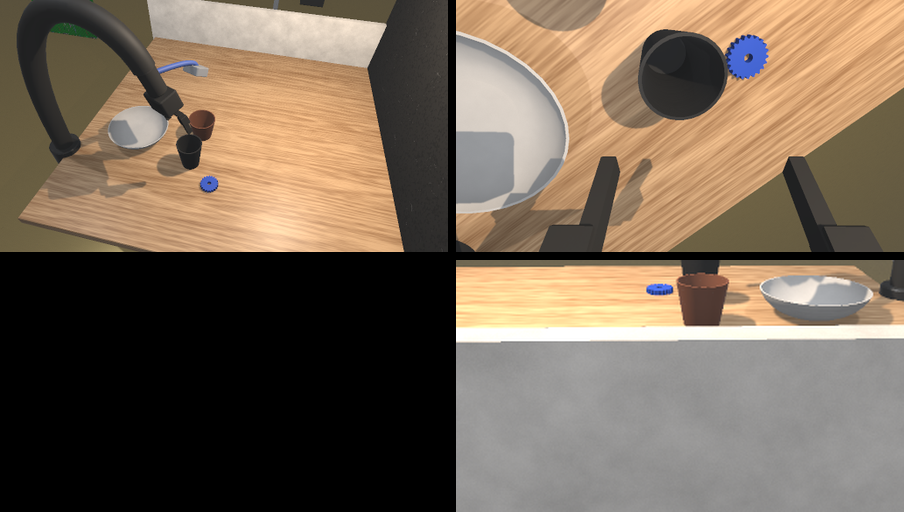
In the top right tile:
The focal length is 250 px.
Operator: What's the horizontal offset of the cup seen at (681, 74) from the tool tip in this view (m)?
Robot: Just about 0.011 m to the left.
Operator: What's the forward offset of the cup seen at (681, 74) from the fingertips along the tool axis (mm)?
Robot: 153 mm in the pointing direction.
